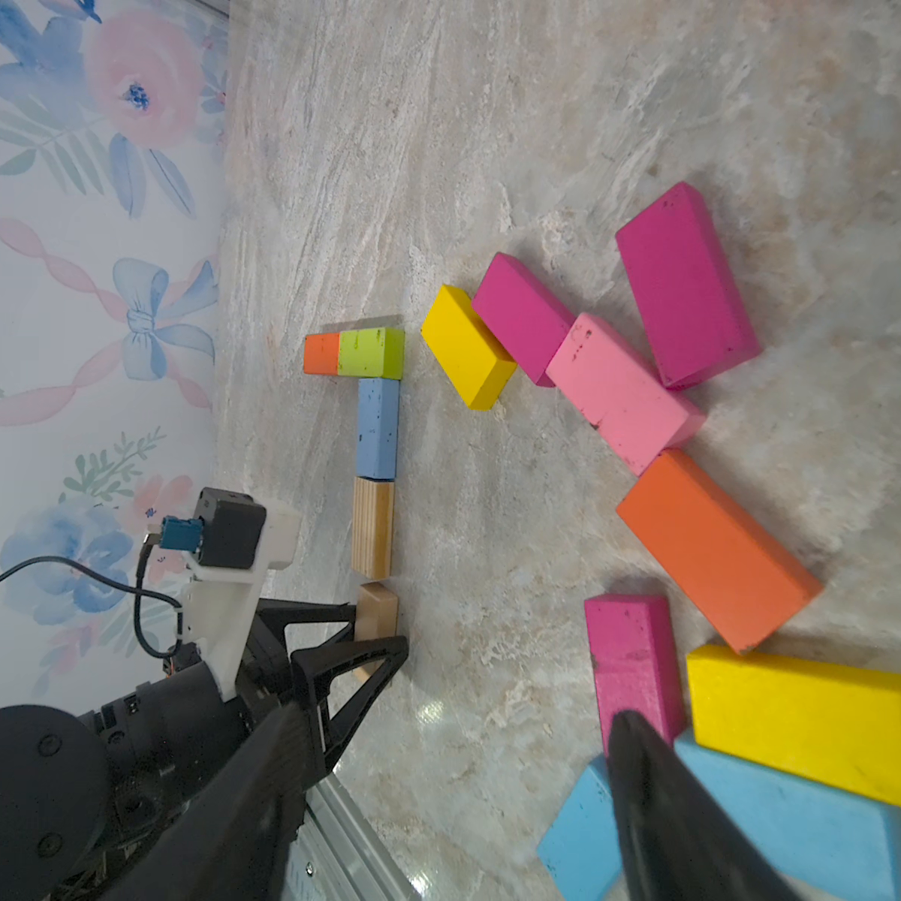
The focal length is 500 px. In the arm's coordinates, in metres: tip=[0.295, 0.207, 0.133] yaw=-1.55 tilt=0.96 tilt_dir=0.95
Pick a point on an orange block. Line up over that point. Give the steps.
Orange block: at (319, 352)
Where the gripper would land: (712, 630)
Error right in the image ≈ -0.290 m
Error up in the image ≈ 0.133 m
Image right, in the arm's axes = (cos(yaw), sin(yaw)) = (cos(-1.55), sin(-1.55)) = (0.021, -1.000)
Image up, in the arm's axes = (-sin(yaw), cos(yaw)) = (1.000, 0.021)
Move = error right * image right + error up * image up = -0.290 * (0.021, -1.000) + 0.133 * (1.000, 0.021) = (0.127, 0.293) m
New position = tip + move = (0.295, 0.207) + (0.127, 0.293) = (0.422, 0.500) m
Length of the move = sqrt(0.127^2 + 0.293^2) = 0.319 m
Lined up before moving (within 0.02 m)? 0.319 >= 0.02, so no
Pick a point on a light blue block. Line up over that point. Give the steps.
Light blue block: at (794, 827)
Where the gripper would land: (712, 630)
Error right in the image ≈ 0.022 m
Error up in the image ≈ -0.049 m
Image right, in the arm's axes = (cos(yaw), sin(yaw)) = (cos(-1.55), sin(-1.55)) = (0.021, -1.000)
Image up, in the arm's axes = (-sin(yaw), cos(yaw)) = (1.000, 0.021)
Move = error right * image right + error up * image up = 0.022 * (0.021, -1.000) + (-0.049) * (1.000, 0.021) = (-0.049, -0.023) m
New position = tip + move = (0.295, 0.207) + (-0.049, -0.023) = (0.246, 0.184) m
Length of the move = sqrt((-0.049)^2 + (-0.023)^2) = 0.054 m
Lined up before moving (within 0.02 m)? 0.054 >= 0.02, so no
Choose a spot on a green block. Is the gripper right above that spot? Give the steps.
Green block: at (372, 352)
Where the gripper would land: (712, 630)
Error right in the image ≈ -0.215 m
Error up in the image ≈ 0.121 m
Image right, in the arm's axes = (cos(yaw), sin(yaw)) = (cos(-1.55), sin(-1.55)) = (0.021, -1.000)
Image up, in the arm's axes = (-sin(yaw), cos(yaw)) = (1.000, 0.021)
Move = error right * image right + error up * image up = -0.215 * (0.021, -1.000) + 0.121 * (1.000, 0.021) = (0.116, 0.218) m
New position = tip + move = (0.295, 0.207) + (0.116, 0.218) = (0.411, 0.425) m
Length of the move = sqrt(0.116^2 + 0.218^2) = 0.247 m
Lined up (within 0.02 m)? 0.247 >= 0.02, so no
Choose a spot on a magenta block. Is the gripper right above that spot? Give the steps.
Magenta block: at (633, 663)
Where the gripper would land: (712, 630)
Error right in the image ≈ -0.028 m
Error up in the image ≈ -0.017 m
Image right, in the arm's axes = (cos(yaw), sin(yaw)) = (cos(-1.55), sin(-1.55)) = (0.021, -1.000)
Image up, in the arm's axes = (-sin(yaw), cos(yaw)) = (1.000, 0.021)
Move = error right * image right + error up * image up = -0.028 * (0.021, -1.000) + (-0.017) * (1.000, 0.021) = (-0.018, 0.028) m
New position = tip + move = (0.295, 0.207) + (-0.018, 0.028) = (0.277, 0.235) m
Length of the move = sqrt((-0.018)^2 + 0.028^2) = 0.033 m
Lined up (within 0.02 m)? 0.033 >= 0.02, so no
